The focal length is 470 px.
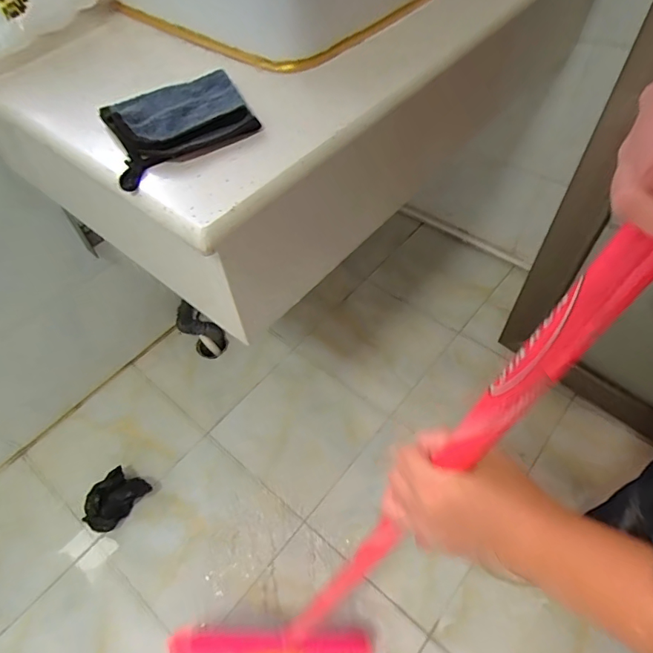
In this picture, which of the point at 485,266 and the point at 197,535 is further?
the point at 485,266

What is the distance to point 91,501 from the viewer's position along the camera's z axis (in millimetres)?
910

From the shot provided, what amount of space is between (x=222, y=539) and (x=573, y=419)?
798 mm

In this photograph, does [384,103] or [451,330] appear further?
[451,330]

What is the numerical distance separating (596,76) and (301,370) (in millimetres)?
878

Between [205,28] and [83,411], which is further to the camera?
[83,411]

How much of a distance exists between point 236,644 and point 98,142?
0.72 metres

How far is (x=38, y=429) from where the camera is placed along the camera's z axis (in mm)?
1003

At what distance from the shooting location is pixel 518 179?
1166 millimetres

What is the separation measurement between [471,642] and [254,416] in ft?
1.99

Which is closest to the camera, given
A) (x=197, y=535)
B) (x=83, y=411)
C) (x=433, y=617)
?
(x=433, y=617)

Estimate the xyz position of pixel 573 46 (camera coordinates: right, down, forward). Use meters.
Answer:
(0.469, -0.533, 0.886)

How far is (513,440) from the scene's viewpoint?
1.04m

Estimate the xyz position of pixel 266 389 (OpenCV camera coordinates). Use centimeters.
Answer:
(-14.4, 15.1, 112.3)

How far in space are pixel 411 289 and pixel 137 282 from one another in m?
0.72

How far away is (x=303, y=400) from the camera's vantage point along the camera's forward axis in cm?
111.3

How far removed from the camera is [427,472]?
0.31m

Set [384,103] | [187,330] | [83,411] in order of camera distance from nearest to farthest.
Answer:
[384,103] → [83,411] → [187,330]

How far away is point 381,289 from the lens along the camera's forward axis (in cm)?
131.3

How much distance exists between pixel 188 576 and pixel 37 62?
2.789 ft

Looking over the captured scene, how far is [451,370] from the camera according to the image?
3.680 feet

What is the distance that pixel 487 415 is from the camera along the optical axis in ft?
0.84

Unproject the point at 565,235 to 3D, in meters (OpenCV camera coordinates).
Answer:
(0.441, -0.168, 0.862)
